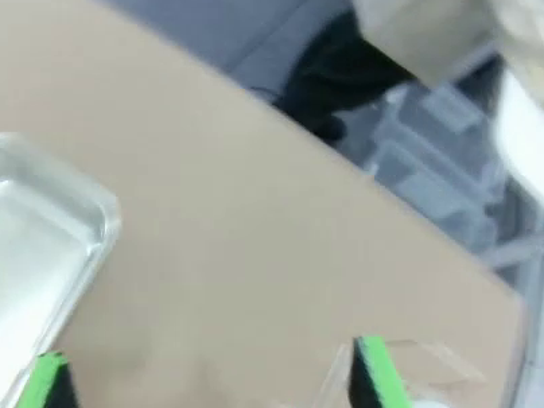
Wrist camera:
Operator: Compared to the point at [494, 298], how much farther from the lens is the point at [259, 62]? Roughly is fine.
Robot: 112 cm
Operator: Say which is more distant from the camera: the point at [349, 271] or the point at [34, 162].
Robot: the point at [349, 271]
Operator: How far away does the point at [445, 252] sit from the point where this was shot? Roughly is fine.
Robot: 51 cm
